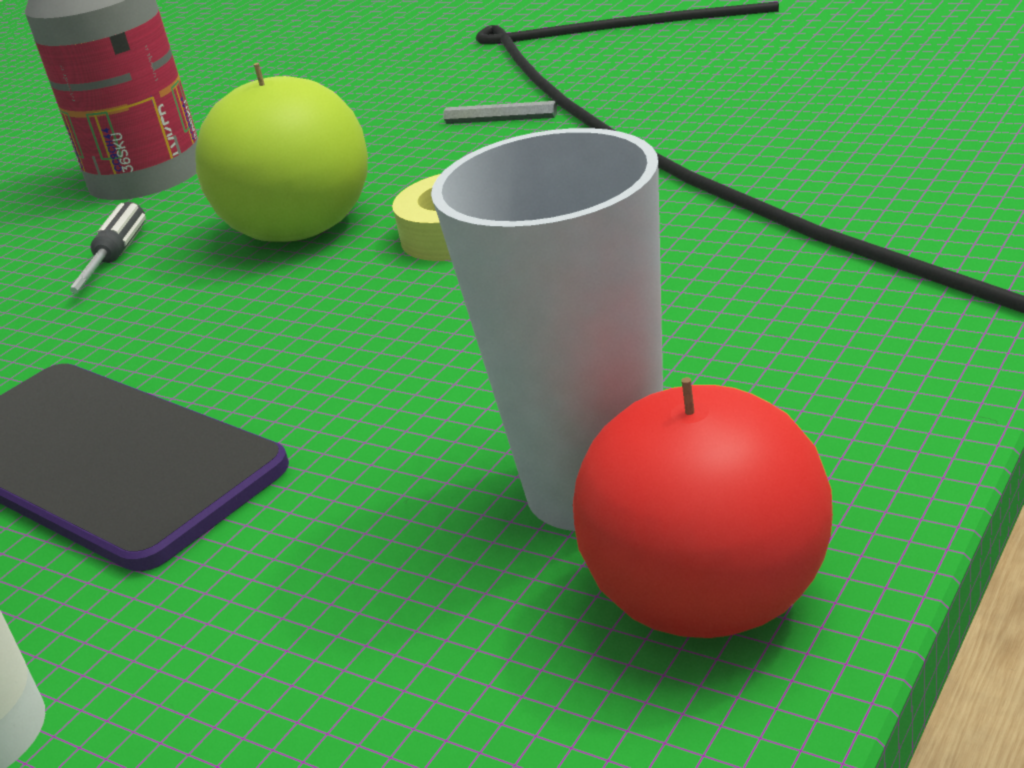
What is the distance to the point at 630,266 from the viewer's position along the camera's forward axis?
0.379 m

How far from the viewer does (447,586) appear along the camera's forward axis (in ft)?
1.369

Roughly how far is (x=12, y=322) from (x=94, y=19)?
16.6cm

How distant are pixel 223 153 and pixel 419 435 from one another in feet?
0.639

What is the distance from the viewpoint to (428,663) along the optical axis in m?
0.390

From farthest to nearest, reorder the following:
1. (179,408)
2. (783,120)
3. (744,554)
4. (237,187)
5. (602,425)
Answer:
(783,120) > (237,187) > (179,408) > (602,425) > (744,554)

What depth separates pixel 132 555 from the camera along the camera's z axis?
445mm

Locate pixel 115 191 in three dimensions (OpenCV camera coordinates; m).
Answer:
(-0.214, -0.104, 0.734)

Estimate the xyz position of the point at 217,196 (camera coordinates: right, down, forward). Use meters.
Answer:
(-0.134, -0.086, 0.621)

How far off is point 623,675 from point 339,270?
0.978ft

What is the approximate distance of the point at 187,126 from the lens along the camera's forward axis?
74.2 centimetres

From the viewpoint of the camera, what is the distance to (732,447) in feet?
1.141

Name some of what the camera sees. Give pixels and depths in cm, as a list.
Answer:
- phone (124, 465): 49.1 cm

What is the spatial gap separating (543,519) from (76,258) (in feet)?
1.146

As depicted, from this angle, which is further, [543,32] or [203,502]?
[543,32]

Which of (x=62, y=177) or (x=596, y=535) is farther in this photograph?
(x=62, y=177)

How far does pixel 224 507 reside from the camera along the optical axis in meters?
0.464

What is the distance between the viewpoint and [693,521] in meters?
0.341
